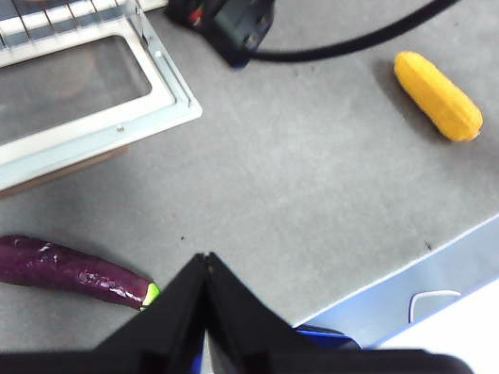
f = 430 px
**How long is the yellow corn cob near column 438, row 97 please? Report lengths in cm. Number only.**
13.6

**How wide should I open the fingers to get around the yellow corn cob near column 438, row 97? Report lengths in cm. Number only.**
4.9

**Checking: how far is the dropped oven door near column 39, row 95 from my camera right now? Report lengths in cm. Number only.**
47.0

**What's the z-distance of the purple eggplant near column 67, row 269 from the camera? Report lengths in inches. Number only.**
14.7

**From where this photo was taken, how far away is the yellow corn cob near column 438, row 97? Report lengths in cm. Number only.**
50.8

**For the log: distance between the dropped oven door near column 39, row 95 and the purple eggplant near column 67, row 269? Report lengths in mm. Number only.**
206

